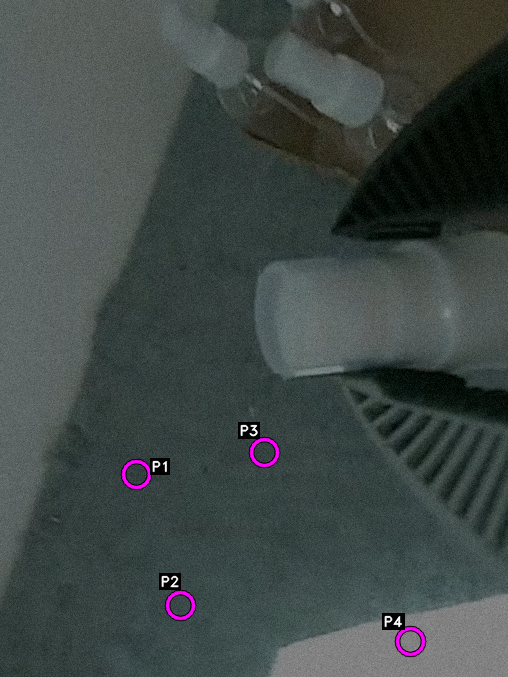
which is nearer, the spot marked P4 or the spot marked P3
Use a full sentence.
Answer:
In the comparison between the spot marked P4 and the spot marked P3, the closer to the camera is the spot marked P4.
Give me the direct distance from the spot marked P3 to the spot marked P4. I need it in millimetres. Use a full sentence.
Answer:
The 3D distance between the spot marked P3 and the spot marked P4 comes to 123 mm.
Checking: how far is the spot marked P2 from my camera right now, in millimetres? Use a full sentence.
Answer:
The spot marked P2 sits 438 mm from the camera.
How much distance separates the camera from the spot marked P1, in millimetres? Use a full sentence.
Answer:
The spot marked P1 is at a depth of 475 mm.
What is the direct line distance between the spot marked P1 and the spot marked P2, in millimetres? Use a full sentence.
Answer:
The distance of the spot marked P1 from the spot marked P2 is about 85 mm.
